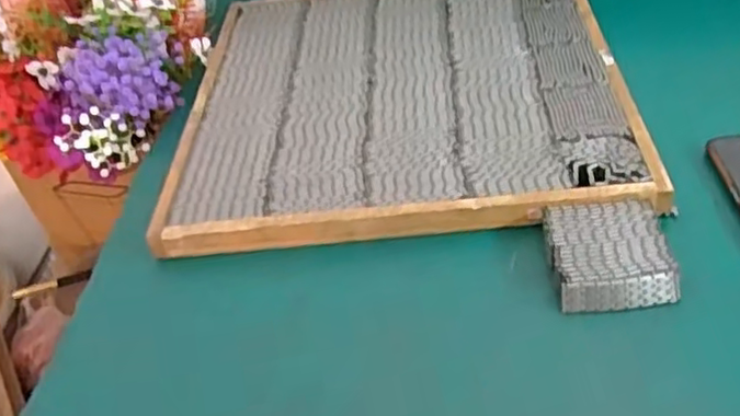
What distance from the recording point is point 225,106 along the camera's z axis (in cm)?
68.1

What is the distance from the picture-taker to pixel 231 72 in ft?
2.387

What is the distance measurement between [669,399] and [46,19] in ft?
2.282

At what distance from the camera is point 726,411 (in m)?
0.444

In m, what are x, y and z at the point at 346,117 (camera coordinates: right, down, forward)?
(-0.020, -0.081, 0.648)

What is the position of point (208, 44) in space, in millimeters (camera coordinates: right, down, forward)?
(-170, -174, 774)

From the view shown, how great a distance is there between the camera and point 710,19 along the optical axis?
30.36 inches

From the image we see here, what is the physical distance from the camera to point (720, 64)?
0.705 meters

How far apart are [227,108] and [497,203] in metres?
0.281

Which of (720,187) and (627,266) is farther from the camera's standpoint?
(720,187)

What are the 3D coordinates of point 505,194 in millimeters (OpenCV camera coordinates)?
(104, -10, 545)

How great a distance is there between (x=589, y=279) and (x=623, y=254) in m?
0.033

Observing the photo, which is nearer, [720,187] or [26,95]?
[720,187]

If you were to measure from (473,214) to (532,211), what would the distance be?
45 millimetres

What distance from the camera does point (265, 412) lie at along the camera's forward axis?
48.8 centimetres

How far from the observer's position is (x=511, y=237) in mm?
536

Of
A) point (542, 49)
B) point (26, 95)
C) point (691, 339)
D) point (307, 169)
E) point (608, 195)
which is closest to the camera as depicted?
point (691, 339)

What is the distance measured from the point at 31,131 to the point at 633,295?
63.4 centimetres

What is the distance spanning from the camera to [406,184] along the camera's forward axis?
569mm

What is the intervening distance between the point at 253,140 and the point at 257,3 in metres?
0.262

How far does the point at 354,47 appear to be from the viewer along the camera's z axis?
73.5 cm

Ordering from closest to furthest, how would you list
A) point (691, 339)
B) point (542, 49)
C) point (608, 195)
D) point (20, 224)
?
point (691, 339) → point (608, 195) → point (542, 49) → point (20, 224)

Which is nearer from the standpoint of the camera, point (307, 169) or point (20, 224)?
point (307, 169)
